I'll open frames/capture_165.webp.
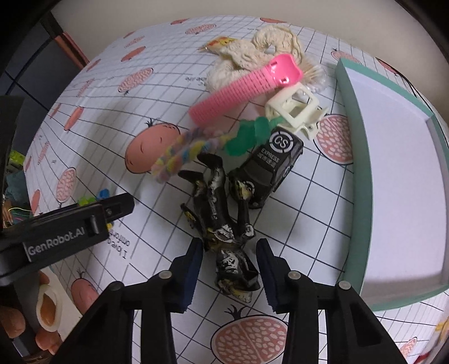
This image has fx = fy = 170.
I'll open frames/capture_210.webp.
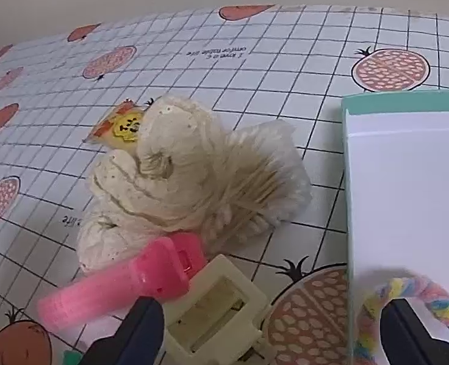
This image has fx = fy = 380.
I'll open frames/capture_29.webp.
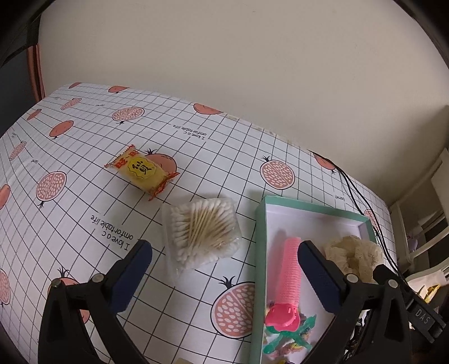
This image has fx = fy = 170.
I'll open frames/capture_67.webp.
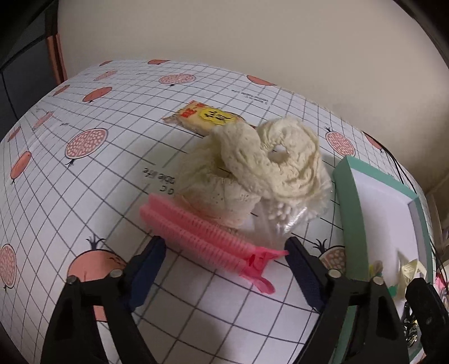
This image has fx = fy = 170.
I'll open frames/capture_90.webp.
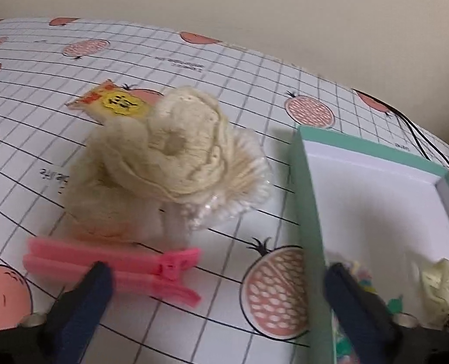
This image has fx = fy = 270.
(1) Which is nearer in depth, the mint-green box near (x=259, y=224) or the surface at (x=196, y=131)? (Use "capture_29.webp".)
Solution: mint-green box near (x=259, y=224)
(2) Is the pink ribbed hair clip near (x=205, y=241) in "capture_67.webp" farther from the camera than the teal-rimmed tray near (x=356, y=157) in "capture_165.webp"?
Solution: no
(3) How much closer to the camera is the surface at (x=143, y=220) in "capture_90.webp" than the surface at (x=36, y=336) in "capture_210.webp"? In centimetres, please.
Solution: 5.9
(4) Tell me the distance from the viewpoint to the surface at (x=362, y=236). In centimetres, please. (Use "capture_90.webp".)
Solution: 19.5
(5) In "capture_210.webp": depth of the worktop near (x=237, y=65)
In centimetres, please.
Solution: 33.6
